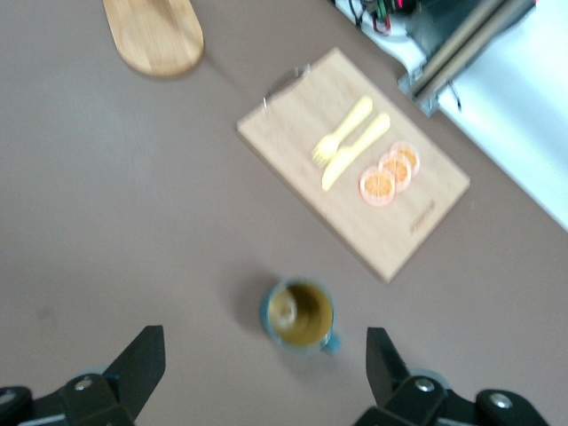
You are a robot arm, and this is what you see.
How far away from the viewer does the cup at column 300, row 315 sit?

461 millimeters.

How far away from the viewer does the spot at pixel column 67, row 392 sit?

102 millimeters.

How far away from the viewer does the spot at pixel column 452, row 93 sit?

650 millimeters.

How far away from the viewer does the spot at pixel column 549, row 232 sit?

609 millimeters.

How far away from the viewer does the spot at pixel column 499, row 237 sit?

585 millimeters.

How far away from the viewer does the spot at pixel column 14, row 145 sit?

476 millimeters.

